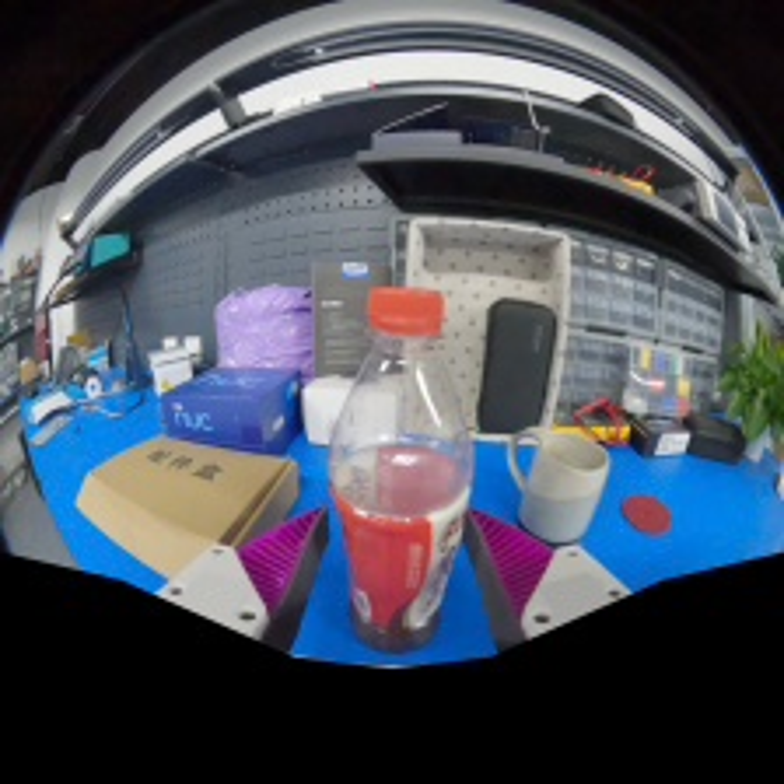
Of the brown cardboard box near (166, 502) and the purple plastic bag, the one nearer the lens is the brown cardboard box.
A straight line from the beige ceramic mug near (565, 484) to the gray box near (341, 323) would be 16 inches long.
